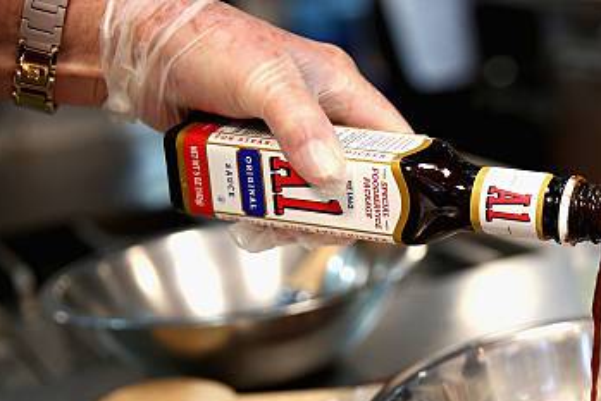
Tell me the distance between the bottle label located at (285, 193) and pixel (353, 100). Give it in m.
About 0.064 m.
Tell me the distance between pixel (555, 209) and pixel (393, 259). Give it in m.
About 0.271 m.
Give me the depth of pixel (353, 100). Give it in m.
About 0.722 m.
